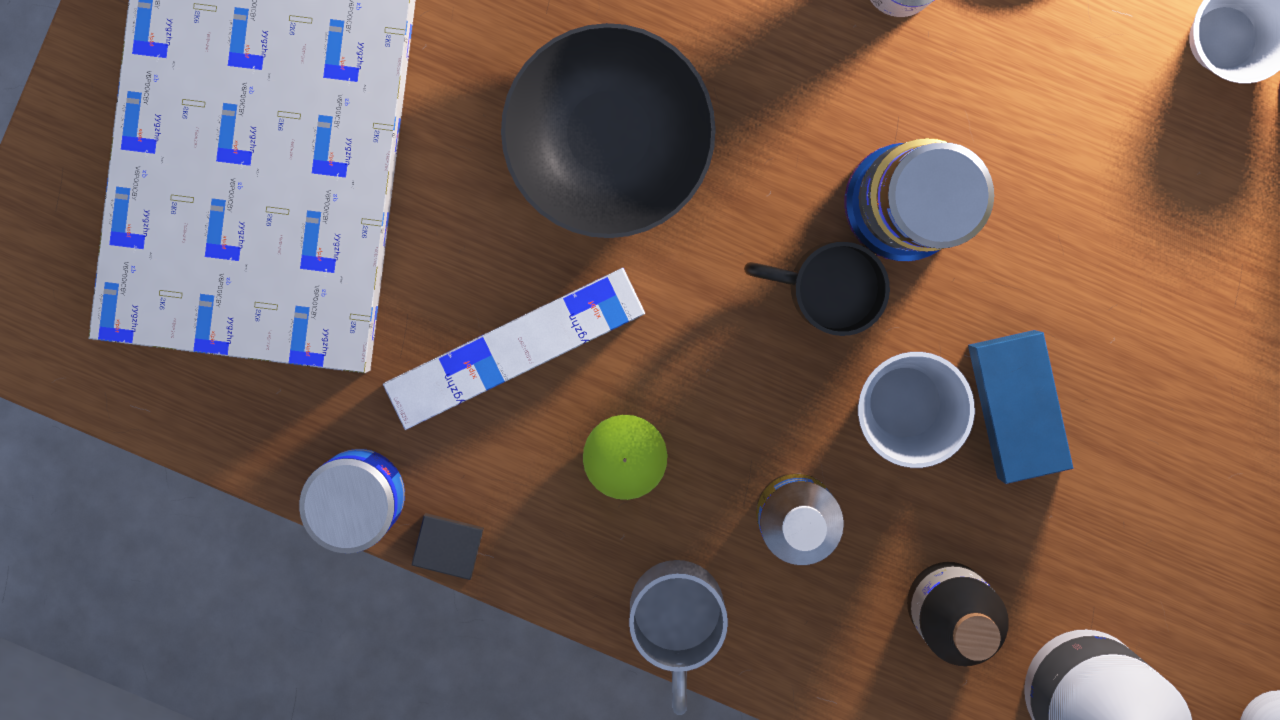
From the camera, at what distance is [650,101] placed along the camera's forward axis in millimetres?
2616

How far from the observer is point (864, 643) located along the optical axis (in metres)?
2.636

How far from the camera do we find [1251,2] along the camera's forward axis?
2579 mm

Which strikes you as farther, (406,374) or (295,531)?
(295,531)

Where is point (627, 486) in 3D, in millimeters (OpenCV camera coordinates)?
(-9, 90, 2581)

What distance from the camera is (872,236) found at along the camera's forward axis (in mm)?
2590

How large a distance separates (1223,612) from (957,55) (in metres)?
0.450

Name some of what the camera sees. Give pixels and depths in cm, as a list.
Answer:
- cup [1238,38]: 261.6 cm

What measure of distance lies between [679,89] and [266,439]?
394 mm

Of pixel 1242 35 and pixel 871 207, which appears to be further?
pixel 1242 35

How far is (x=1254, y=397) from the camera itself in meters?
2.629

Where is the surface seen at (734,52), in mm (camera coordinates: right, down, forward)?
(69, -223, 2621)

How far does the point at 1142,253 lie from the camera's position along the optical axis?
8.615 ft

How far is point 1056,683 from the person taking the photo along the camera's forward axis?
248.9cm

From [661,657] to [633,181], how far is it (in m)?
0.345

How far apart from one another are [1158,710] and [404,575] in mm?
1334

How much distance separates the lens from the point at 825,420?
103.54 inches
